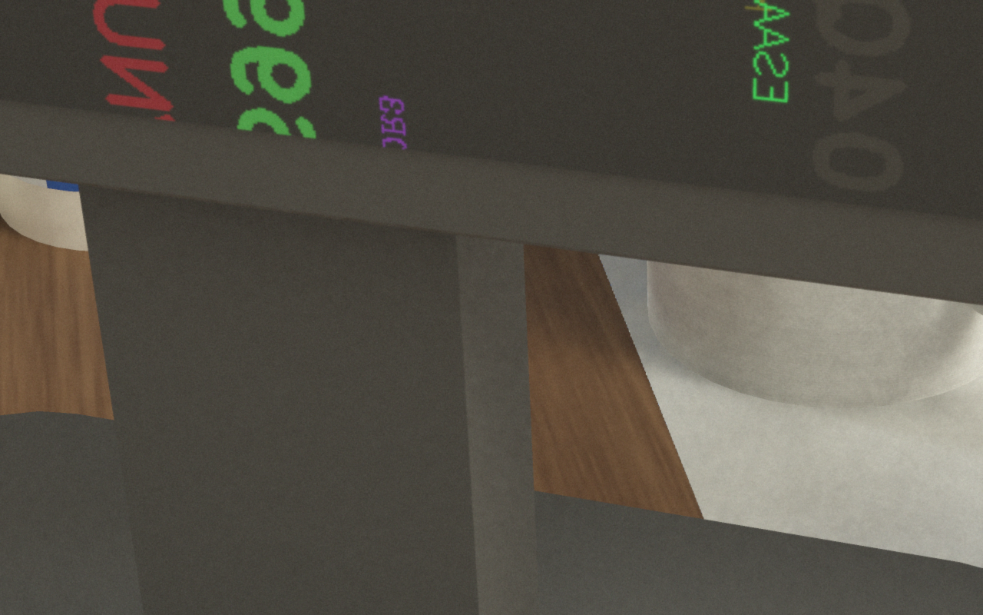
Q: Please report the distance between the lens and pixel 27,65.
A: It's roughly 30.0 cm from the lens.
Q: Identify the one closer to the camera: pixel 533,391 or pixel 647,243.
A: Pixel 647,243 is closer to the camera.
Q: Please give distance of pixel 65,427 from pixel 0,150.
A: roughly 14.4 cm
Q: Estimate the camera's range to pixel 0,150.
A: Depth: 30.9 cm.
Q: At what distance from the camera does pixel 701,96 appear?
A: I'd say 26.9 cm.
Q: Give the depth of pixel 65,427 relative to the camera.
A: Close to 44.5 cm.
